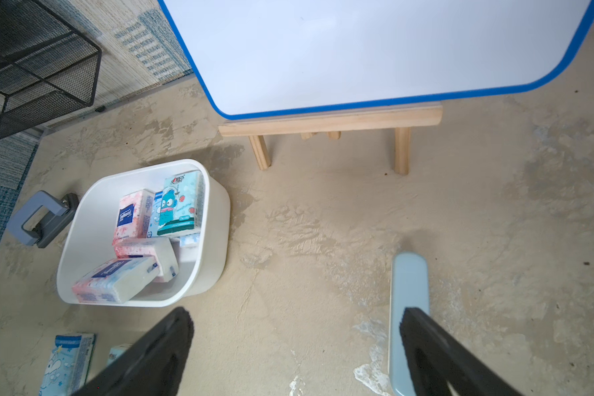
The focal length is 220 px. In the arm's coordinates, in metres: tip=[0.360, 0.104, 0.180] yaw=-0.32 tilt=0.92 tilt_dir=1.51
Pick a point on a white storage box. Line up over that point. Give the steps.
White storage box: pixel (87, 251)
Spot straight below the gripper: (346, 309)
Offset right in the picture ≈ -0.373 m
Offset up in the picture ≈ 0.069 m
Picture right, in the arm's axes = (cos(yaw), sin(yaw)) = (cos(-0.32), sin(-0.32)) = (0.949, -0.315)
Picture up, in the arm's axes = (-sin(yaw), cos(yaw)) = (0.315, 0.949)
Move = offset right · picture right + offset up · picture up = -0.373 · (0.949, -0.315) + 0.069 · (0.315, 0.949) = (-0.332, 0.183) m
New position = tip + move = (0.360, 0.104) + (-0.332, 0.183) = (0.028, 0.287) m
Distance to move = √((-0.332)² + 0.183²) = 0.379 m
Lined up before moving (within 0.02 m)? 0.379 ≥ 0.02, so no
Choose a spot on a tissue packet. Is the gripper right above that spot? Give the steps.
Tissue packet: pixel (67, 366)
Spot straight below the gripper: (346, 309)
Offset right in the picture ≈ -0.381 m
Offset up in the picture ≈ -0.071 m
Picture right, in the arm's axes = (cos(yaw), sin(yaw)) = (cos(-0.32), sin(-0.32)) = (0.949, -0.315)
Picture up, in the arm's axes = (-sin(yaw), cos(yaw)) = (0.315, 0.949)
Move = offset right · picture right + offset up · picture up = -0.381 · (0.949, -0.315) + (-0.071) · (0.315, 0.949) = (-0.384, 0.053) m
New position = tip + move = (0.360, 0.104) + (-0.384, 0.053) = (-0.024, 0.157) m
Distance to move = √((-0.384)² + 0.053²) = 0.388 m
Lined up (within 0.02 m)? 0.388 ≥ 0.02, so no
